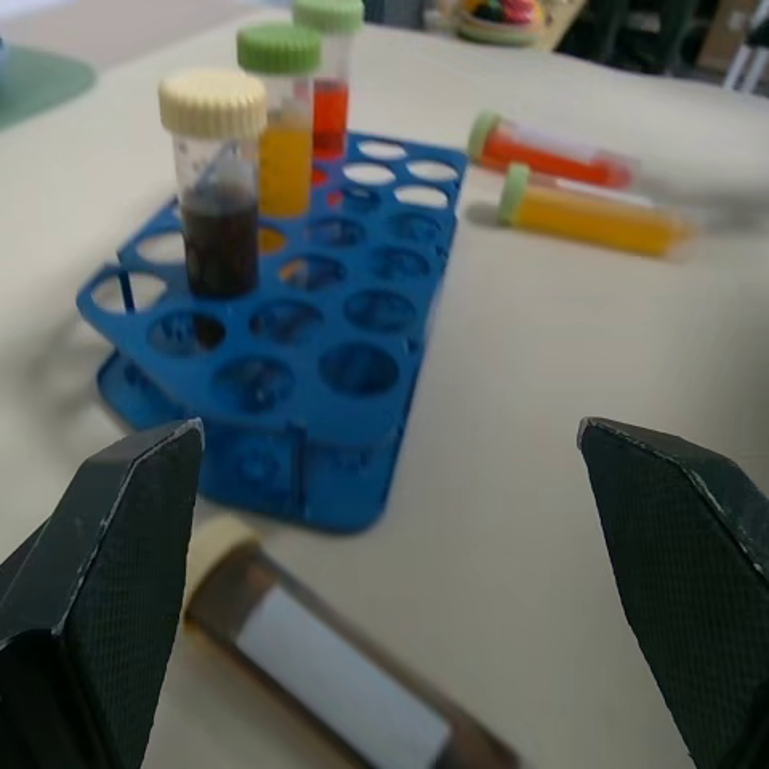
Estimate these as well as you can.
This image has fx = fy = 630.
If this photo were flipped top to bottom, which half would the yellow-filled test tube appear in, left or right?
right

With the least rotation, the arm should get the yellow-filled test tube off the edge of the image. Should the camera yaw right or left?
left

